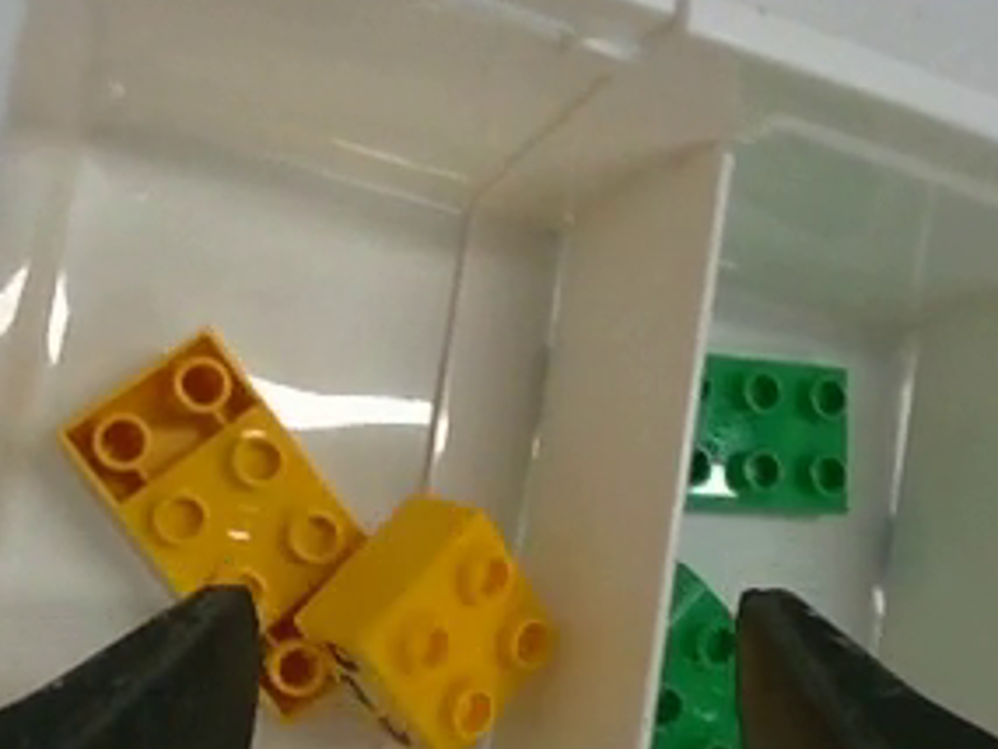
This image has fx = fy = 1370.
If the arm reached for the image centre instead of the green lego at column 775, row 418, which way would it need to shift to reach the green lego at column 775, row 418, left or right?
1. right 2. left
1. right
Zoomed in at the bottom of this image and scrolling up, which of the yellow lego at column 432, row 624 or the green lego at column 775, row 418 comes into view first?
1. the green lego 2. the yellow lego
2. the yellow lego
A vertical partition drawn in the image halfway between the yellow lego at column 432, row 624 and the green lego at column 775, row 418 splits the picture in two. Which part holds the green lego at column 775, row 418: left or right?
1. right 2. left
1. right
